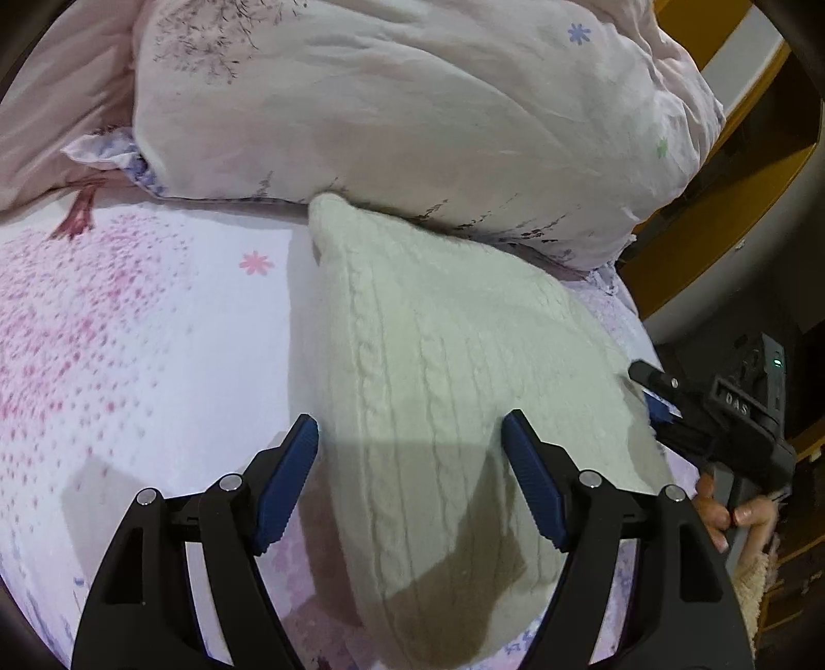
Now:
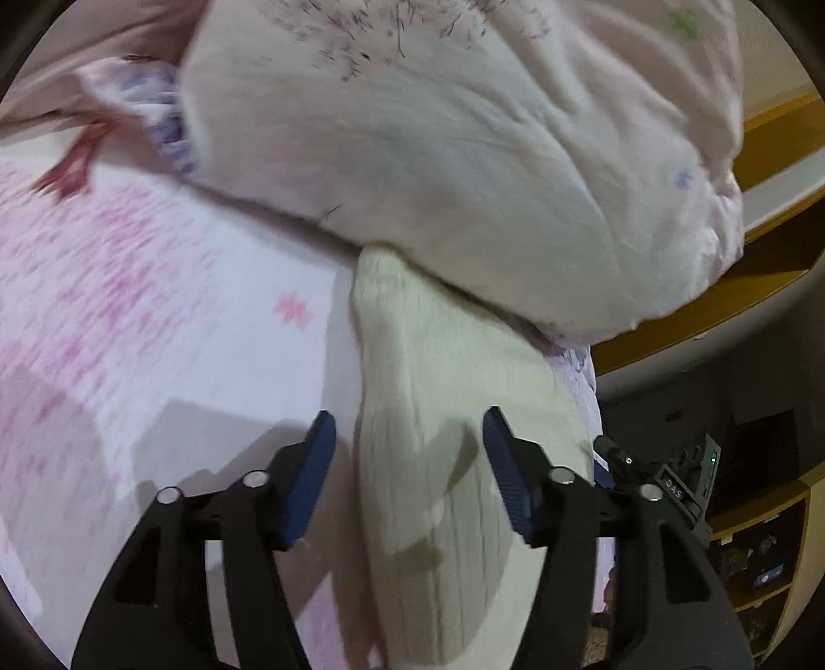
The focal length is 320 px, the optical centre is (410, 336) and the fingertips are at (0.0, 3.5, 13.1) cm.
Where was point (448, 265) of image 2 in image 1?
[387, 193]
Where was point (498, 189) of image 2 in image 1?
[379, 104]
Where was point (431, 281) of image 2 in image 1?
[384, 217]
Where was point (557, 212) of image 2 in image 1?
[447, 103]
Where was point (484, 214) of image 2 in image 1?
[379, 128]
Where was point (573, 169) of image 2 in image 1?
[441, 62]
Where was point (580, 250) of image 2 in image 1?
[499, 132]
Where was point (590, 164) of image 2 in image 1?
[455, 51]
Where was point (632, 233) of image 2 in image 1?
[547, 99]
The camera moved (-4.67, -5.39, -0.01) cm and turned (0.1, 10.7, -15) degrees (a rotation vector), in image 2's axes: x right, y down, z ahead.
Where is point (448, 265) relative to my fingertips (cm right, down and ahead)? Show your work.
In image 1: (387, 193)
Lens distortion: too large to triangulate
Estimated depth ≈ 18.0 cm
Right of the camera = (x - centre x) × depth / focal length = (448 - 410) × 18.0 / 320 = 2.1 cm
Down from the camera = (y - centre y) × depth / focal length = (265 - 336) × 18.0 / 320 = -4.0 cm
Offset = (right, down, depth) - fingertips = (2.1, -4.0, 18.0) - (0.0, 3.5, 13.1) = (2.1, -7.5, 4.9) cm
Between the fingers? no
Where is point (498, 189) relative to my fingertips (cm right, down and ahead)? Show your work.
In image 1: (379, 104)
Lens distortion: large, but it has little effect on this depth
With the camera's turn undone = (379, 104) rotated by (-0.1, -10.7, 15) degrees = (381, 93)
Parallax in x = 381 - 498 = -117 px
Pixels from centre = 381 - 410 = -29 px
Depth = (focal length × move right - pixels from centre × move ahead) / parallax = (320 × (-4.67) - (-29) × (-0.01)) / (-117) = (-1494.4 - 0.29) / (-117) = -1494.69 / (-117) = 12.8 cm
Right of the camera ≈ 3.9 cm
Down from the camera ≈ -6.6 cm
Offset = (right, down, depth) - fingertips = (3.9, -6.6, 12.8) - (0.0, 3.5, 13.1) = (3.9, -10.1, -0.3) cm
Between the fingers? no
